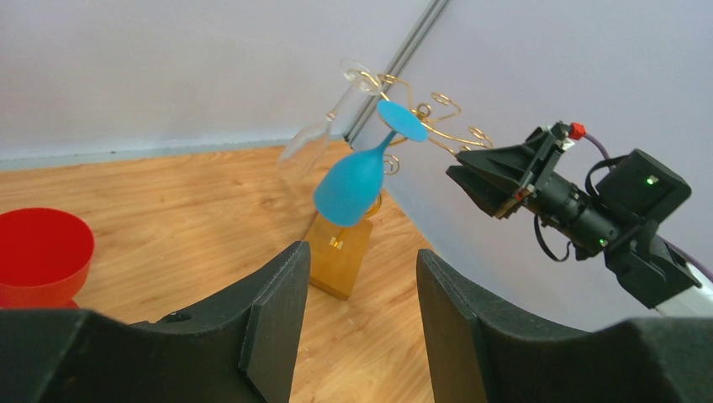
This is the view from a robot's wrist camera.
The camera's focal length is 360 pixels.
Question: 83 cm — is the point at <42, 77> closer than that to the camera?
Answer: Yes

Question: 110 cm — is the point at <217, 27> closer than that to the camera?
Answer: Yes

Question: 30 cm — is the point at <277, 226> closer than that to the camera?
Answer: No

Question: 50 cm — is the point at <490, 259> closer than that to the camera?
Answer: No

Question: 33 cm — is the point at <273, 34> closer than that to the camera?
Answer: No

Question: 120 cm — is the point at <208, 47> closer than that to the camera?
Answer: Yes

